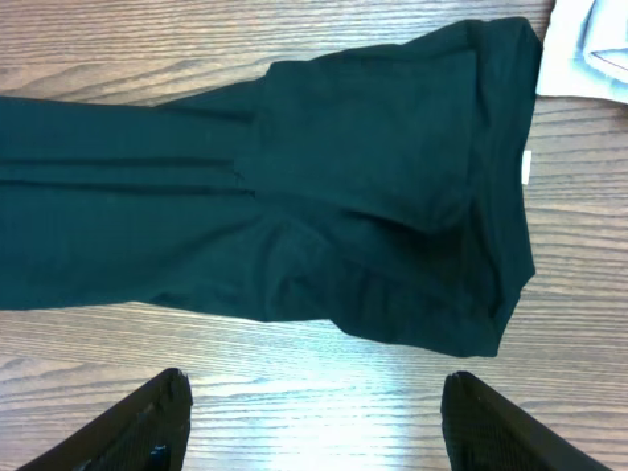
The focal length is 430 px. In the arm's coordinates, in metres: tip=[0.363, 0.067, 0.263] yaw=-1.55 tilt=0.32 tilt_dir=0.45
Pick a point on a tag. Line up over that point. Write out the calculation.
Tag: at (528, 154)
Where the gripper would land: (360, 234)
Offset right in the picture ~ 0.129 m
Offset up in the picture ~ 0.064 m
Picture right, in the arm's axes = (cos(yaw), sin(yaw)) = (cos(-1.55), sin(-1.55)) = (0.021, -1.000)
Picture up, in the arm's axes = (-sin(yaw), cos(yaw)) = (1.000, 0.021)
Move = offset right * picture right + offset up * picture up = 0.129 * (0.021, -1.000) + 0.064 * (1.000, 0.021) = (0.067, -0.128) m
New position = tip + move = (0.363, 0.067) + (0.067, -0.128) = (0.430, -0.061) m
Length of the move = sqrt(0.067**2 + (-0.128)**2) = 0.144 m
Lined up to begin with (within 0.02 m)? 0.144 >= 0.02, so no
